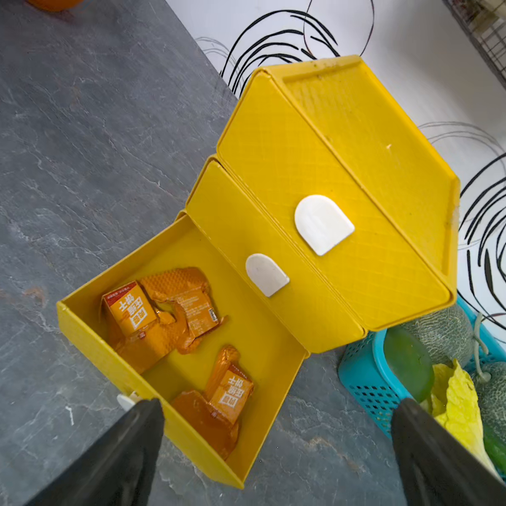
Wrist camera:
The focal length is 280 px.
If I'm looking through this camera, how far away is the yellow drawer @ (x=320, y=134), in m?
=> 0.176 meters
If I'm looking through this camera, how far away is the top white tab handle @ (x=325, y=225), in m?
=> 0.193 meters
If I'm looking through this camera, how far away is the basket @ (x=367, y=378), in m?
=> 0.334 meters
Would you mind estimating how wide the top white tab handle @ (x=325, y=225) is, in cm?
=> 3.7 centimeters
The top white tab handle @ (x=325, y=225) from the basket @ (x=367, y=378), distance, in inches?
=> 8.8 inches
